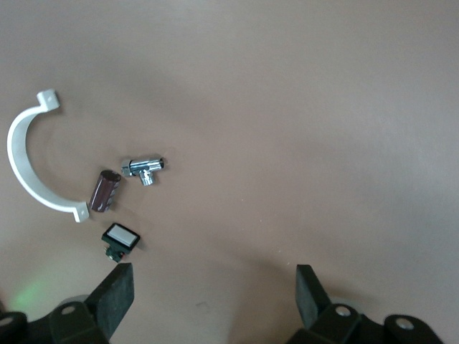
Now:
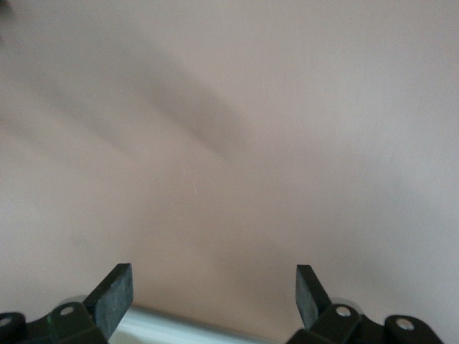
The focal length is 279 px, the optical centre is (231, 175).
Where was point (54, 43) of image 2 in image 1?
[193, 180]
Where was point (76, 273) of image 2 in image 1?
[196, 326]
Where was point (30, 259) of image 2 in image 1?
[163, 317]
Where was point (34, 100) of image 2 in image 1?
[176, 213]
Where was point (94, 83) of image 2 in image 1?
[217, 201]
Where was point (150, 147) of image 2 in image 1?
[255, 237]
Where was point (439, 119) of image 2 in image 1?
out of view
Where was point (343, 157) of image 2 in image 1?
[394, 234]
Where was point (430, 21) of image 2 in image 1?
[442, 149]
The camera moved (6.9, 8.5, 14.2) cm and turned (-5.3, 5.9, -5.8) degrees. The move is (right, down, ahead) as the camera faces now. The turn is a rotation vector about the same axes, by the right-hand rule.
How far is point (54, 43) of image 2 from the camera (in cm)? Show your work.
Same point in image 1: (193, 180)
Lens distortion: small
With the camera's turn undone = (193, 180) rotated by (5.3, -5.9, 5.8) degrees = (164, 149)
Parallax in x = 164 - 54 = 110 px
Pixels from centre = 164 - 231 = -67 px
Depth = (focal length * move right - pixels from centre * move ahead) / parallax = (279 * 6.9 - (-67) * 14.2) / 110 = (1925.1 - (-951.4)) / 110 = 2876.5 / 110 = 26.1 cm
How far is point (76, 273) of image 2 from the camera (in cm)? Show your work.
Same point in image 1: (196, 326)
Lens distortion: small
With the camera's turn undone = (196, 326) rotated by (5.3, -5.9, 5.8) degrees = (155, 291)
Parallax in x = 155 - 76 = 79 px
Pixels from centre = 155 - 231 = -76 px
Depth = (focal length * move right - pixels from centre * move ahead) / parallax = (279 * 6.9 - (-76) * 14.2) / 79 = (1925.1 - (-1079.2)) / 79 = 3004.3 / 79 = 38.0 cm
